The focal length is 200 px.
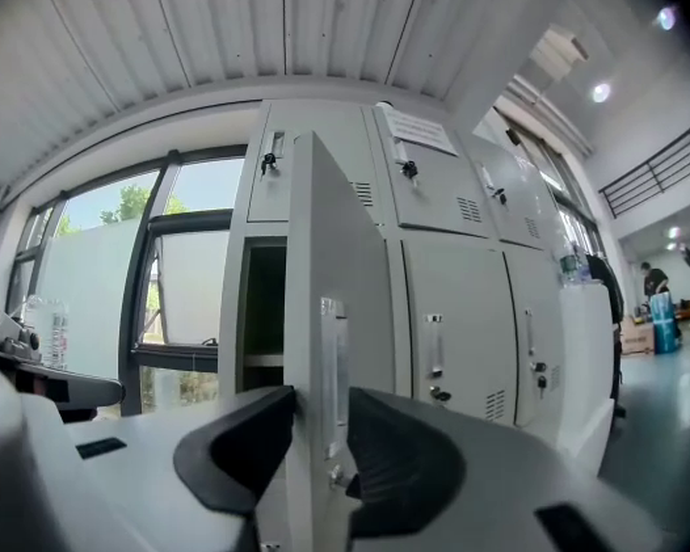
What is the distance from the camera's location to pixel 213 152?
121.5 cm

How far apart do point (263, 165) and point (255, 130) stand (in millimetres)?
167

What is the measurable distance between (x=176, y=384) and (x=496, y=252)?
1.576 meters

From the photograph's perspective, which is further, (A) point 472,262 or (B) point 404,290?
(A) point 472,262

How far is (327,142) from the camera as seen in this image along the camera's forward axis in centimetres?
42.4

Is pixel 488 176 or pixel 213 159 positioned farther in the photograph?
pixel 213 159

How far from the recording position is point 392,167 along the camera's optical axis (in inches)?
16.83

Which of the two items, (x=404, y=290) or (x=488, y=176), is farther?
(x=488, y=176)

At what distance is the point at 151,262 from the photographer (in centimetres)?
92.3

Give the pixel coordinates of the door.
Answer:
(314, 258)

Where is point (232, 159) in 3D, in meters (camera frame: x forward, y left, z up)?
(1.269, 0.831, 0.919)

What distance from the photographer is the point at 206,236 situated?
1081 mm

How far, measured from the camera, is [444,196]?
43.6 cm

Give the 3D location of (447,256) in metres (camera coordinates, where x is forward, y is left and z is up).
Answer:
(0.387, -0.209, 0.041)

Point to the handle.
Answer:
(332, 350)

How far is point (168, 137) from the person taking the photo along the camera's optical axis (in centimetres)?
97.4

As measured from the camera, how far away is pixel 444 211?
1.378 ft

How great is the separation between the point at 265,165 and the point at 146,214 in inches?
50.15

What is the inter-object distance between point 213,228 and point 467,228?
1.270 metres
